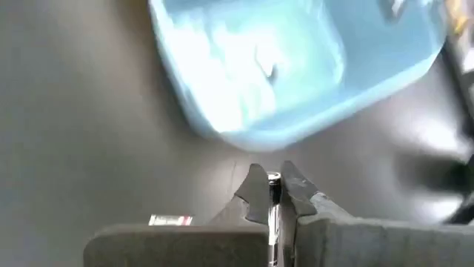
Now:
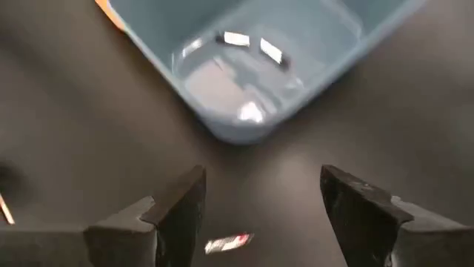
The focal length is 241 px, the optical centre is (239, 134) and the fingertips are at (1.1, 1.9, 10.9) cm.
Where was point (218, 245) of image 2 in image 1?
[162, 221]
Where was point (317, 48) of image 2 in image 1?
[302, 76]
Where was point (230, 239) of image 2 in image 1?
[172, 217]
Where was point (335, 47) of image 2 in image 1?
[315, 82]
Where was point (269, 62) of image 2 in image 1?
[260, 70]
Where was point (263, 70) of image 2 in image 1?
[252, 74]
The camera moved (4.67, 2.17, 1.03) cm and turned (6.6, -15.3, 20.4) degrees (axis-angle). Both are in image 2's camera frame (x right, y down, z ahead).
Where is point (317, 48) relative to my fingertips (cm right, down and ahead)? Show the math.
In image 1: (302, 76)
Lens distortion: small
With the camera's turn undone = (302, 76) rotated by (-6.6, 15.3, -20.4) degrees = (351, 69)
Shift in x = 351 - 317 = 34 px
Pixels from centre = 351 - 239 = 112 px
Depth = (focal length × move right - pixels from centre × move ahead) / shift = (241 × 4.67 - 112 × 1.03) / 34 = (1125.47 - 115.36) / 34 = 1010.11 / 34 = 29.7 cm
Right of the camera = (x - centre x) × depth / focal length = (317 - 239) × 29.7 / 241 = 9.6 cm
Down from the camera = (y - centre y) × depth / focal length = (48 - 134) × 29.7 / 241 = -10.6 cm
From the fingertips = (right, down, depth) - fingertips = (9.6, -10.6, 29.7) - (1.1, 1.9, 10.9) = (8.5, -12.5, 18.8) cm
Between the fingers? no
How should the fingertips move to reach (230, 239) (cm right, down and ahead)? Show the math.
In image 1: (172, 217)
Lens distortion: small
With the camera's turn undone = (172, 217) rotated by (-6.6, 15.3, -20.4) degrees = (274, 254)
Shift in x = 274 - 230 = 44 px
Pixels from centre = 274 - 239 = 35 px
Depth = (focal length × move right - pixels from centre × move ahead) / shift = (241 × 4.67 - 35 × 1.03) / 44 = (1125.47 - 36.05) / 44 = 1089.42 / 44 = 24.8 cm
Right of the camera = (x - centre x) × depth / focal length = (230 - 239) × 24.8 / 241 = -0.9 cm
Down from the camera = (y - centre y) × depth / focal length = (239 - 134) × 24.8 / 241 = 10.8 cm
From the fingertips = (right, down, depth) - fingertips = (-0.9, 10.8, 24.8) - (1.1, 1.9, 10.9) = (-2.0, 8.9, 13.9) cm
Between the fingers? no
